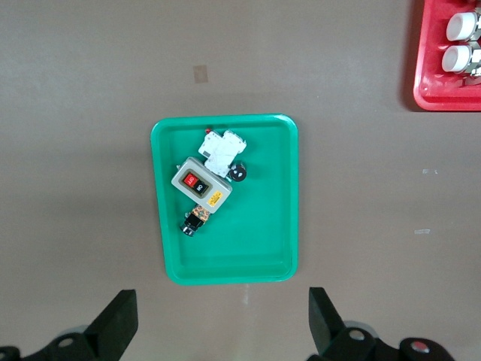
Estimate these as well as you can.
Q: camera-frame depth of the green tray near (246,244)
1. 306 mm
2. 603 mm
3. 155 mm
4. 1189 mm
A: 2
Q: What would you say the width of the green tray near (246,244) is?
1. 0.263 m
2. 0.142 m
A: 1
